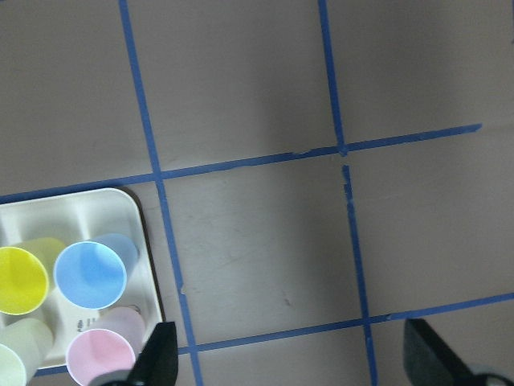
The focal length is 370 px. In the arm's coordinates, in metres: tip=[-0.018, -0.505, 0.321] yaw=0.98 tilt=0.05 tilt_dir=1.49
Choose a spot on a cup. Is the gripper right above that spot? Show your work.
Cup: at (22, 264)
Where the gripper would land: (260, 216)
Offset right in the picture ≈ -0.297 m
Offset up in the picture ≈ -0.050 m
Picture right, in the arm's axes = (cos(yaw), sin(yaw)) = (cos(0.98), sin(0.98)) = (0.557, 0.830)
Picture up, in the arm's axes = (-sin(yaw), cos(yaw)) = (-0.830, 0.557)
Move = offset right · picture right + offset up · picture up = -0.297 · (0.557, 0.830) + (-0.050) · (-0.830, 0.557) = (-0.124, -0.274) m
New position = tip + move = (-0.018, -0.505) + (-0.124, -0.274) = (-0.142, -0.779) m
Distance to move = √((-0.124)² + (-0.274)²) = 0.301 m
Lined up (within 0.02 m)? 0.301 ≥ 0.02, so no
